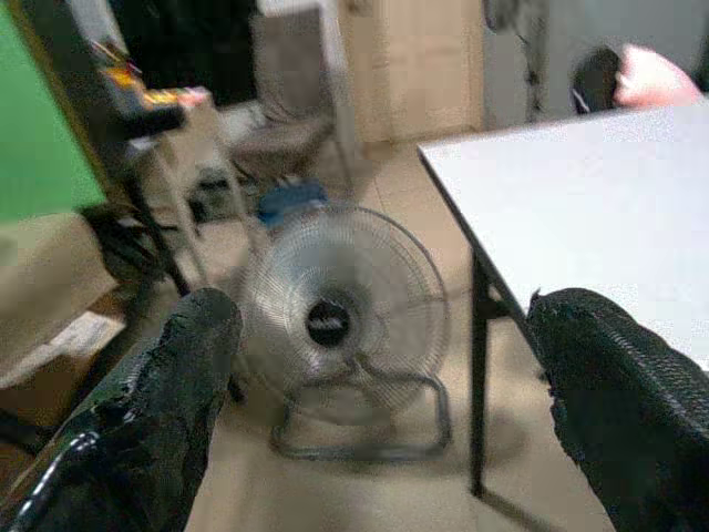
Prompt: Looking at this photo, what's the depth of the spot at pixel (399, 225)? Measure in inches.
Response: Roughly 32.3 in

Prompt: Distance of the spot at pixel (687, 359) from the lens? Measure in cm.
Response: Roughly 6.7 cm

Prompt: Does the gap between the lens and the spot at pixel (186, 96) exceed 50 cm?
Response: Yes

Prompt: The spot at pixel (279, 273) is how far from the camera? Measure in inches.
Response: Roughly 34.7 in

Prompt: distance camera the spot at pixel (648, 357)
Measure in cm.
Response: Roughly 6.7 cm

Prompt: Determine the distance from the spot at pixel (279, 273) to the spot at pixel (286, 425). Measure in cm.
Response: Roughly 38.7 cm

